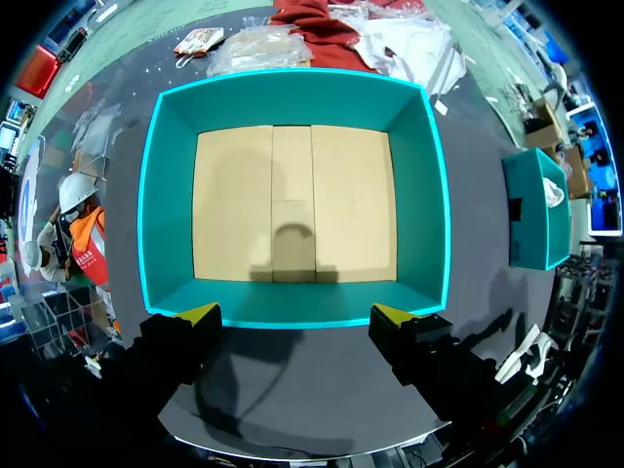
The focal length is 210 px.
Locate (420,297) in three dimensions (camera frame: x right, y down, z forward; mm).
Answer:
(153, 85, 233)

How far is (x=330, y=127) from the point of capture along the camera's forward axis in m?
0.325

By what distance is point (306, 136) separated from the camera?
325 mm

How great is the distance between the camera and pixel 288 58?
31.4 centimetres

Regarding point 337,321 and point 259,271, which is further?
point 259,271

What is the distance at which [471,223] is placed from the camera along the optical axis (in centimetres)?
34.4

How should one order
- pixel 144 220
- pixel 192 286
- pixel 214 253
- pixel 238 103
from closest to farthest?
pixel 144 220 < pixel 238 103 < pixel 192 286 < pixel 214 253

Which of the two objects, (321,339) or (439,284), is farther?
(321,339)

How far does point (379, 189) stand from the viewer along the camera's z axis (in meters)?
0.331

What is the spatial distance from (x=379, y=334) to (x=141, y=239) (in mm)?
257

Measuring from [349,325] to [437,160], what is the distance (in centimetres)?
21.6

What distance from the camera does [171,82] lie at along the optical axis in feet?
1.036

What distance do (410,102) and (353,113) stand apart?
95 millimetres

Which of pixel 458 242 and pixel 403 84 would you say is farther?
pixel 458 242

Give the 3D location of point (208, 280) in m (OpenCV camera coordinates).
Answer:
(-0.163, 0.079, 0.315)

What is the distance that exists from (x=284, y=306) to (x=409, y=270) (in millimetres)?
198

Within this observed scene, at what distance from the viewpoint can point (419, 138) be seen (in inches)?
9.12

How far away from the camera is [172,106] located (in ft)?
0.707

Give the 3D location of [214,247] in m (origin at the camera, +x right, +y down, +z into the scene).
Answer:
(-0.153, 0.023, 0.324)

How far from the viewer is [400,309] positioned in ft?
0.677

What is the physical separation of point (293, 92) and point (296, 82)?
0.022m

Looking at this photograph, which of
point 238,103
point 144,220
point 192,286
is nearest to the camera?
point 144,220

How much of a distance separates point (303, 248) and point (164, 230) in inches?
8.44
